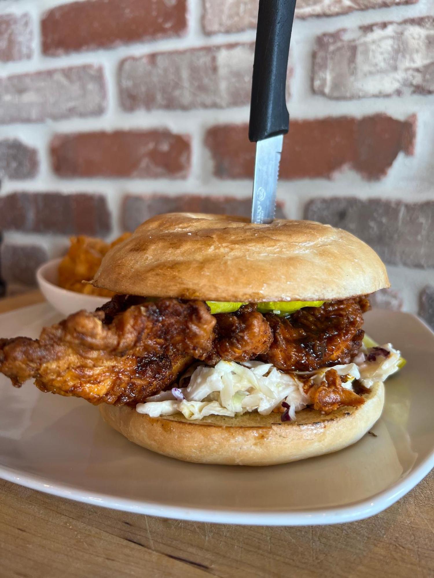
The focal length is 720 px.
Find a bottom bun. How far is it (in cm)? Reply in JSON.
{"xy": [247, 433], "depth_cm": 28.5}
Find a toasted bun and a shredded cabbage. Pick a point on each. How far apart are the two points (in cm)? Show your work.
Toasted bun: at (240, 261), depth ~ 28.1 cm
Shredded cabbage: at (261, 385), depth ~ 30.3 cm
Difference in the image plane ~ 5.2 cm
Depth difference = 30.3 - 28.1 = 2.2 cm
Distance = sqrt(difference in the image plane**2 + depth difference**2) = sqrt(5.2**2 + 2.2**2) = 5.6 cm
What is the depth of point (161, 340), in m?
0.29
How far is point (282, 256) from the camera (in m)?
0.28
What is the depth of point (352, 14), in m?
0.42
